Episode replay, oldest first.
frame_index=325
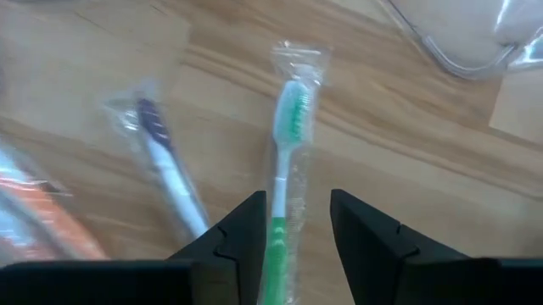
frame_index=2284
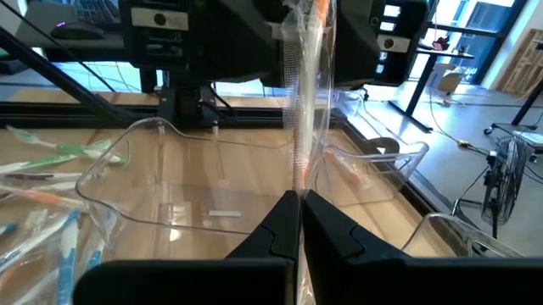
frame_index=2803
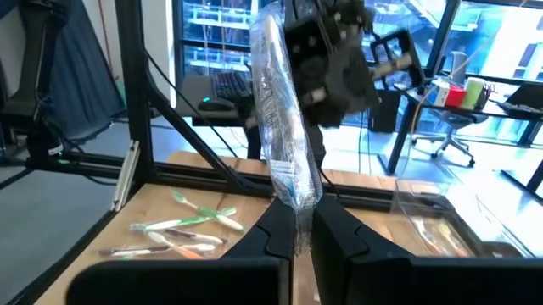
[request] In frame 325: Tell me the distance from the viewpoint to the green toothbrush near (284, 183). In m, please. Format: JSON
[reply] {"estimate_m": 0.135}
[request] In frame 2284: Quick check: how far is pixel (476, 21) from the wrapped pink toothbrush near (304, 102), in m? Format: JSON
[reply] {"estimate_m": 5.351}
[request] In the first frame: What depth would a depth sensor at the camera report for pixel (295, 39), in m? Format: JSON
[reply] {"estimate_m": 0.139}
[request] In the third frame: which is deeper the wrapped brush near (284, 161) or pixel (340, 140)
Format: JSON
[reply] {"estimate": "pixel (340, 140)"}
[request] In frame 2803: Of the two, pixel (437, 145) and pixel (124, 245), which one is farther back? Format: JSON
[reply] {"estimate": "pixel (437, 145)"}
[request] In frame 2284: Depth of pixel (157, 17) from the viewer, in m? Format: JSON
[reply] {"estimate_m": 0.143}
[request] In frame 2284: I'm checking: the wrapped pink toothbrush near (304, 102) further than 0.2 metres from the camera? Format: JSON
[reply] {"estimate": false}
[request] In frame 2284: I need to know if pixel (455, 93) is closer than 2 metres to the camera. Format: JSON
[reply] {"estimate": false}
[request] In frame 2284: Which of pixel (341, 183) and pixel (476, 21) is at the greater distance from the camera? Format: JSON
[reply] {"estimate": "pixel (476, 21)"}
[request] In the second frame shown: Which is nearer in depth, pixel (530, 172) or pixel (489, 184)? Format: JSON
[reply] {"estimate": "pixel (489, 184)"}
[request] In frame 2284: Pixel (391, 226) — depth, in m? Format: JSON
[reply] {"estimate_m": 0.416}
